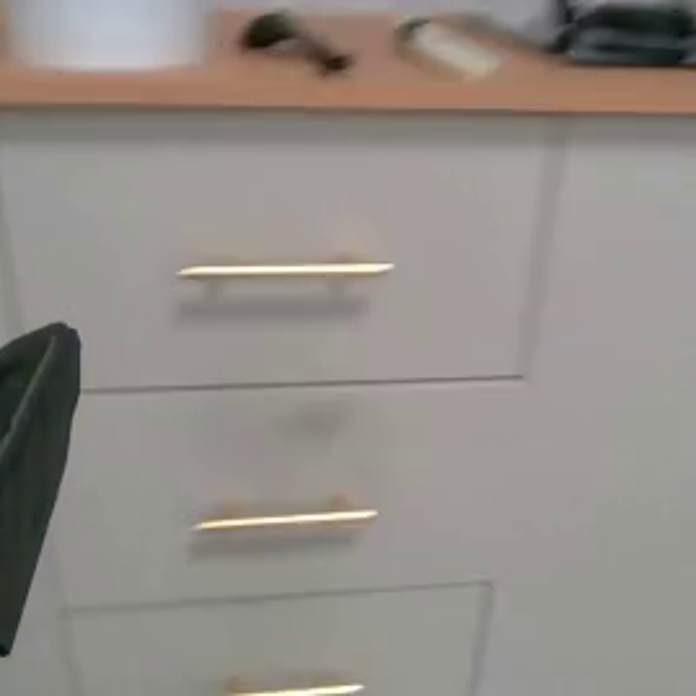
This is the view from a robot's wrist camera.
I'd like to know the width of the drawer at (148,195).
199 millimeters.

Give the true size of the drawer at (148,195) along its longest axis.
367 millimeters.

